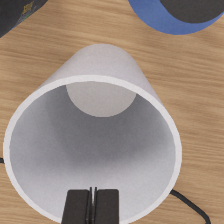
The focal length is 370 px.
**Question:** Report the depth value at point (122, 69). Use centimeters.
**Answer:** 18.8 centimetres

**Question:** At what distance from the camera does the cup at (93, 137) appear in centimeters?
**Answer:** 26.6 centimetres

**Question:** In terms of distance to the camera, which is greater: point (9, 17) or point (24, 6)?
**Answer:** Point (24, 6)

